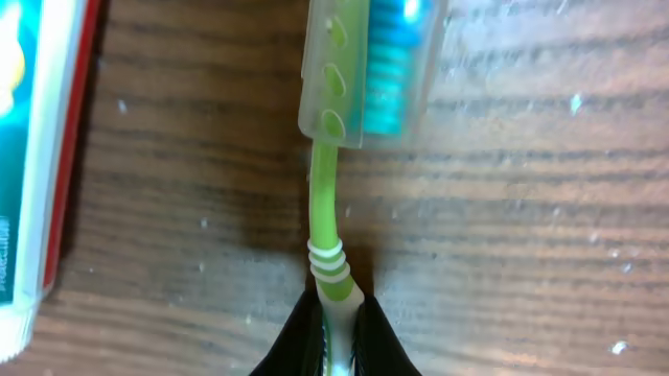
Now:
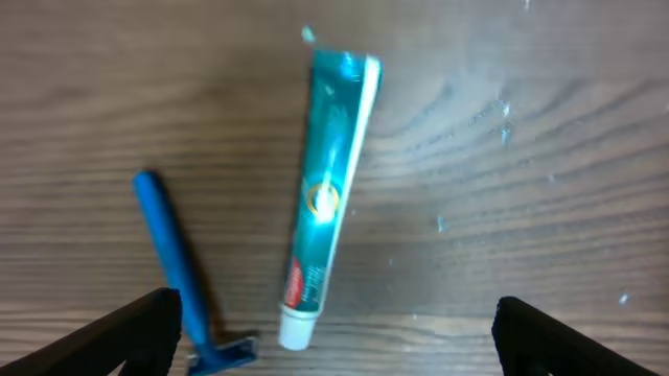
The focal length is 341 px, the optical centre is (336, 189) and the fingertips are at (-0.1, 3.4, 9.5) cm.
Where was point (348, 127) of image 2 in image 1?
out of view
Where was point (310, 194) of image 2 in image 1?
out of view
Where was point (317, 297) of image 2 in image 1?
[5, 276]
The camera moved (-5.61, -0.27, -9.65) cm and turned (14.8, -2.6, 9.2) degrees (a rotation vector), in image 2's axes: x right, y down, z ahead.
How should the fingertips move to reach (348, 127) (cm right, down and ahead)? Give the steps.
Same point in image 1: out of view, so can't triangulate
Depth by eye ≈ 16.1 cm
Right of the camera = (x - centre x) · depth / focal length = (348 - 336) · 16.1 / 341 = 0.6 cm
Down from the camera = (y - centre y) · depth / focal length = (127 - 189) · 16.1 / 341 = -2.9 cm
From the fingertips = (right, down, depth) - fingertips = (0.6, -2.9, 16.1) - (-0.1, 3.4, 9.5) = (0.7, -6.3, 6.6) cm
If I closed now, would that point be between the fingertips? no
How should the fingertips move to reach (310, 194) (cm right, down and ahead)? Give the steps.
Same point in image 1: out of view, so can't triangulate
Depth by eye ≈ 16.0 cm
Right of the camera = (x - centre x) · depth / focal length = (310 - 336) · 16.0 / 341 = -1.2 cm
Down from the camera = (y - centre y) · depth / focal length = (194 - 189) · 16.0 / 341 = 0.2 cm
From the fingertips = (right, down, depth) - fingertips = (-1.2, 0.2, 16.0) - (-0.1, 3.4, 9.5) = (-1.1, -3.2, 6.5) cm
If I closed now, would that point be between the fingertips? no
